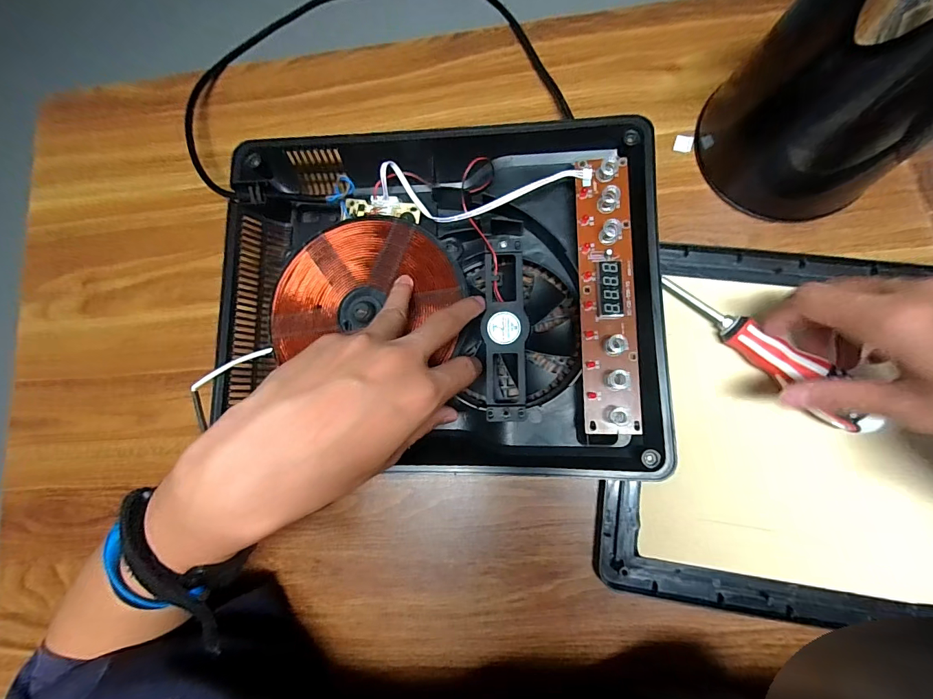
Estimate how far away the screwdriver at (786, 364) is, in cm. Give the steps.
Edge pixels: (664, 275), (859, 432)
Actual size parallel to the image plane: about 19.0 cm
Size in pixels = sqrt((859 - 664)^2 + (432 - 275)^2) = 250 px
Focal length: about 400 px
Depth = focal length * actual size / size in pixels = 400 * 19.0 / 250 = 30.4 cm
